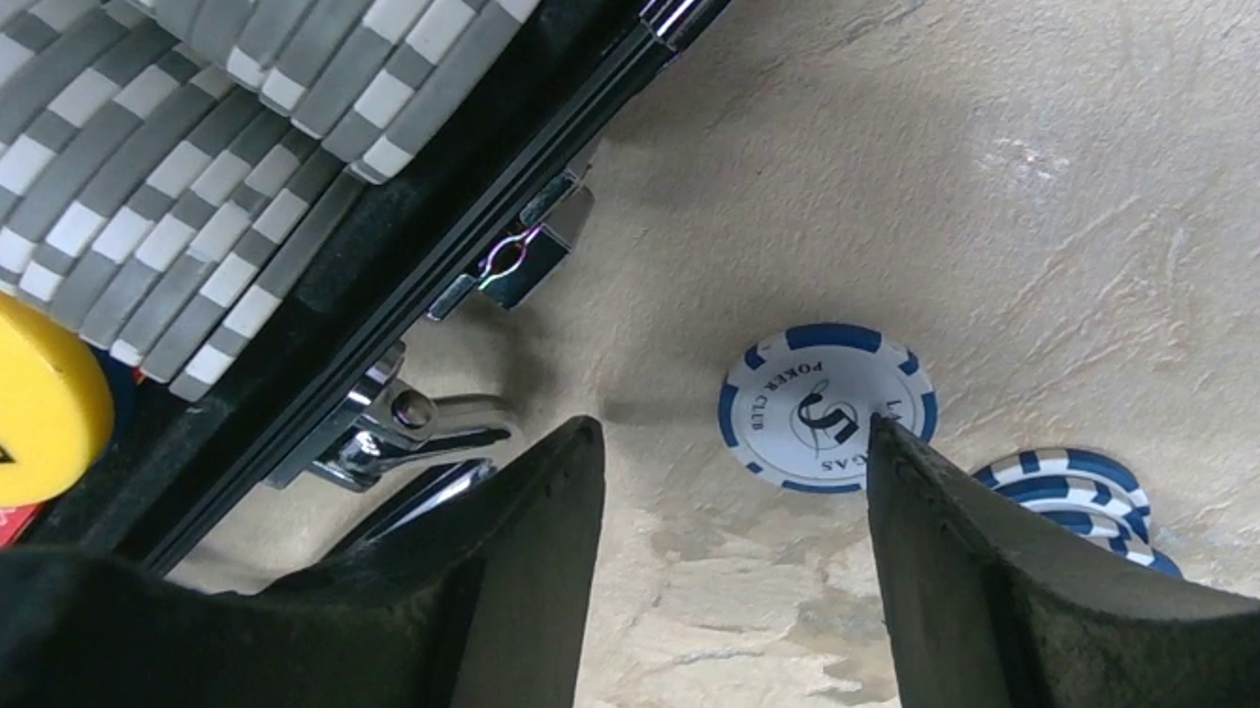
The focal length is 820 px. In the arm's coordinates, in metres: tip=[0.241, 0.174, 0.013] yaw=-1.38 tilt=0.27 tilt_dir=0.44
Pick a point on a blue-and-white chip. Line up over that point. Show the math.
Blue-and-white chip: pixel (827, 375)
Where the gripper would land: (738, 417)
Gap right in the image ≈ 0.016 m
Gap up in the image ≈ 0.011 m
Image right, in the arm's axes = (cos(yaw), sin(yaw)) = (cos(-1.38), sin(-1.38)) = (0.190, -0.982)
Image up, in the arm's axes = (-sin(yaw), cos(yaw)) = (0.982, 0.190)
Move = gap right * image right + gap up * image up = 0.016 * (0.190, -0.982) + 0.011 * (0.982, 0.190) = (0.014, -0.014) m
New position = tip + move = (0.241, 0.174) + (0.014, -0.014) = (0.255, 0.160) m
Length of the move = sqrt(0.014^2 + (-0.014)^2) = 0.01980 m
Lined up before the move (within 0.02 m)? 0.01980 < 0.02, so yes
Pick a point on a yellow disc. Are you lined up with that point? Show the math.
Yellow disc: pixel (23, 407)
Where the gripper would land: (738, 417)
Gap right in the image ≈ -0.091 m
Gap up in the image ≈ 0.032 m
Image right, in the arm's axes = (cos(yaw), sin(yaw)) = (cos(-1.38), sin(-1.38)) = (0.190, -0.982)
Image up, in the arm's axes = (-sin(yaw), cos(yaw)) = (0.982, 0.190)
Move = gap right * image right + gap up * image up = -0.091 * (0.190, -0.982) + 0.032 * (0.982, 0.190) = (0.014, 0.095) m
New position = tip + move = (0.241, 0.174) + (0.014, 0.095) = (0.255, 0.269) m
Length of the move = sqrt(0.014^2 + 0.095^2) = 0.096 m
Lined up (within 0.02 m)? 0.096 >= 0.02, so no
